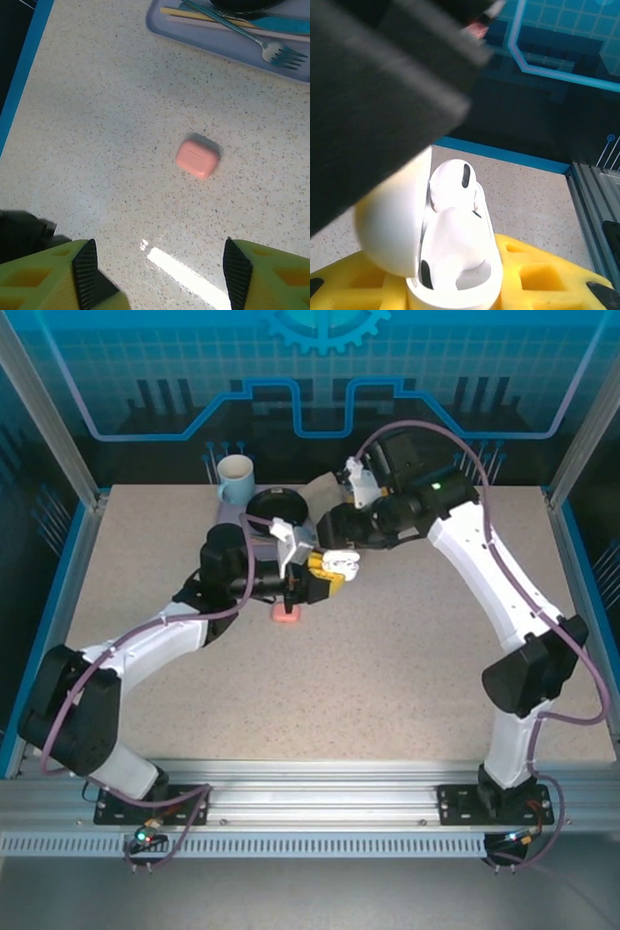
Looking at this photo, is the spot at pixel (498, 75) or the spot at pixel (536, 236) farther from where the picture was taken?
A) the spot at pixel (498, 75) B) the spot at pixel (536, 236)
A)
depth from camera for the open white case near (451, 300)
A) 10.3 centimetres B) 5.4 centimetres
B)
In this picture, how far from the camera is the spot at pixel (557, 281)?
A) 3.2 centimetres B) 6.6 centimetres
B)
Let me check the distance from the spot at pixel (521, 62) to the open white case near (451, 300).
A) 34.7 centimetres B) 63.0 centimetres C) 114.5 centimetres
B)
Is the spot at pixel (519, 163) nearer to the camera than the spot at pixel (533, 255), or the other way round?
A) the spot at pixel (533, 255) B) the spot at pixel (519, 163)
A)
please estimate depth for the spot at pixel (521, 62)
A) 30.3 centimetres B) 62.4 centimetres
B)
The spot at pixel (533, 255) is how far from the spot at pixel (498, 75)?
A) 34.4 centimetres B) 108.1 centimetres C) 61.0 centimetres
C)
